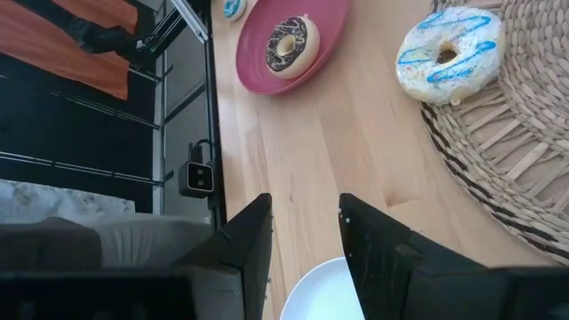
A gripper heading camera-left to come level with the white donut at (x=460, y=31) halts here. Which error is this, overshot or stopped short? overshot
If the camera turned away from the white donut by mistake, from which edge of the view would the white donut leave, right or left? right
